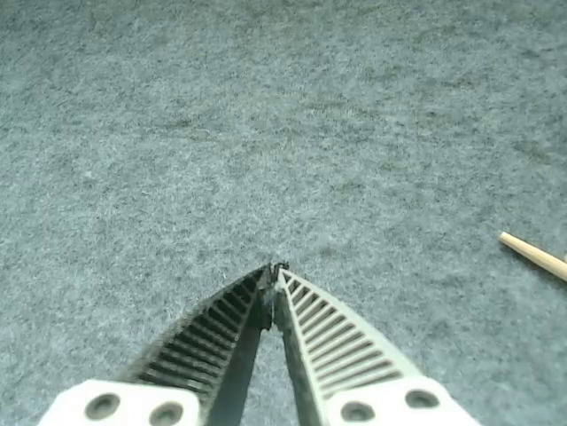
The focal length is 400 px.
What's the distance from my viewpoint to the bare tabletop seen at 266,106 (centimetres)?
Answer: 20.8 centimetres
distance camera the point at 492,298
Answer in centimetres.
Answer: 15.1 centimetres
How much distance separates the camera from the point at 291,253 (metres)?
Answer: 0.173 metres
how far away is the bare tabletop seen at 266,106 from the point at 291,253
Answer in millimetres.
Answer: 81 millimetres
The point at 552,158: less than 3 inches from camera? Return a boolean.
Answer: false
